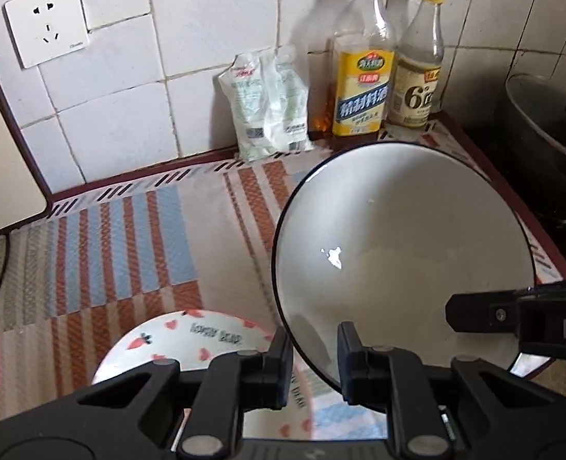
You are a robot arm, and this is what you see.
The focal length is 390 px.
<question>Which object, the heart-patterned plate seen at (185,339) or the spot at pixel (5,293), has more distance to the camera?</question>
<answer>The spot at pixel (5,293) lies farther out.</answer>
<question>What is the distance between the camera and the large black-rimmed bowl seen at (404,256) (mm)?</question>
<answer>176 millimetres.</answer>
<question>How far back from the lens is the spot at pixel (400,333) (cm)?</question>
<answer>It's roughly 16.6 centimetres from the lens.</answer>
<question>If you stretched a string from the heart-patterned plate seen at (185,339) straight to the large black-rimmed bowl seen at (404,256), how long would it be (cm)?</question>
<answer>About 24.2 centimetres apart.</answer>
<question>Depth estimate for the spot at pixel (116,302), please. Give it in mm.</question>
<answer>It's 401 millimetres away.</answer>
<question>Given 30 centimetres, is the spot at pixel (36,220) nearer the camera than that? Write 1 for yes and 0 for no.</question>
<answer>0</answer>
